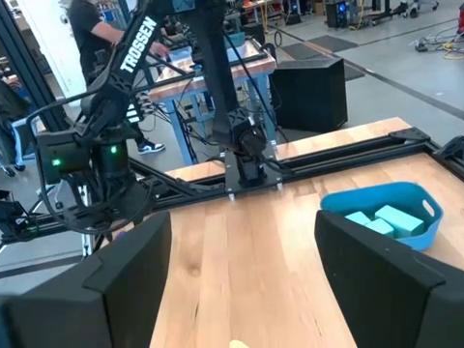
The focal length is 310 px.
In the gripper's frame of reference, is the mint-green block at (x=408, y=225) up or down from the jaws' axis, and how much?
Answer: 176mm down relative to the gripper axis.
Distance of the mint-green block at (x=408, y=225) from the lens?
Answer: 447mm or so.
Looking down from my wrist, is the mint-green block at (x=408, y=225) off to my left? Yes or no?
Answer: no
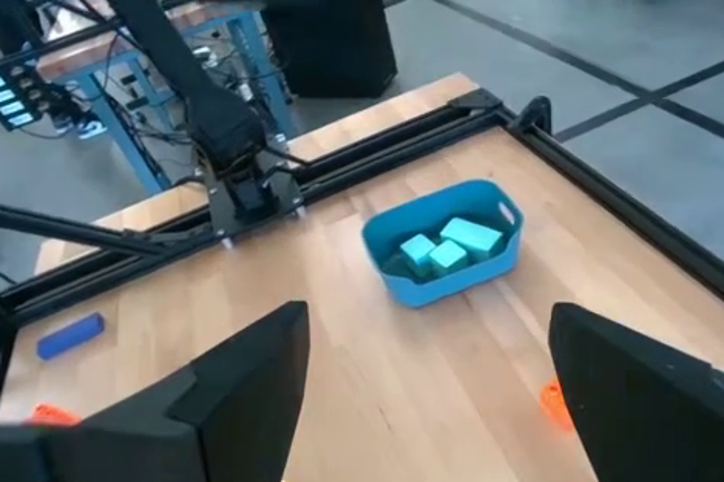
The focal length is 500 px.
Distance of the mint-green block at (x=479, y=238) from the lens?
Answer: 517mm or so.
Looking down from my wrist, is the mint-green block at (x=479, y=238) off to my left? Yes or no?
Answer: no
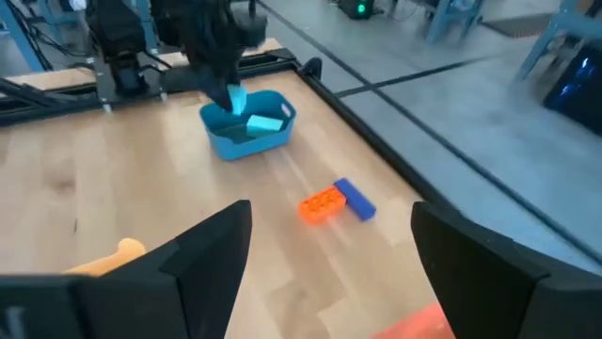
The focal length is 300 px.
Distance of the block at (x=362, y=207) from the lens?
Answer: 449mm or so.
Looking down from my wrist, is the block at (x=362, y=207) off to my left? Yes or no?
Answer: no
